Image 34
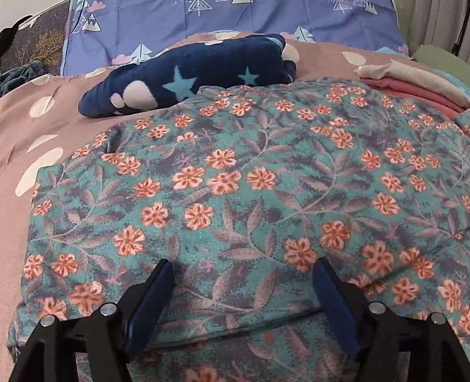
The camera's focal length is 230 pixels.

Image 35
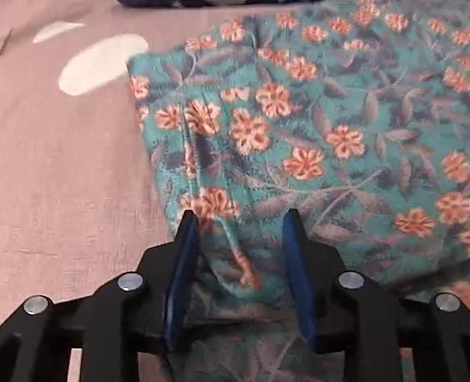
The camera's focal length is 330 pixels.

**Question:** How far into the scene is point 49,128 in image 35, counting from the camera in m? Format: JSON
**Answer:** {"value_m": 0.177}

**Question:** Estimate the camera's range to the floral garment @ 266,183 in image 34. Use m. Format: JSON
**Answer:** {"value_m": 0.145}

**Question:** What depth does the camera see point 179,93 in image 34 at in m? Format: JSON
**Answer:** {"value_m": 0.308}

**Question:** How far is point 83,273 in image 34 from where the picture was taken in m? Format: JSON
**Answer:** {"value_m": 0.102}

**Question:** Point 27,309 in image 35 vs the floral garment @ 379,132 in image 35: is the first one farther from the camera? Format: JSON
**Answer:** {"value": false}

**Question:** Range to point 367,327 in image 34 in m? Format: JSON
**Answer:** {"value_m": 0.061}

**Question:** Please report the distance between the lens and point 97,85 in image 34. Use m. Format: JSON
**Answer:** {"value_m": 0.336}

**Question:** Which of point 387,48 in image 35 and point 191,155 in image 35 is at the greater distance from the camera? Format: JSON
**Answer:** {"value": "point 387,48 in image 35"}

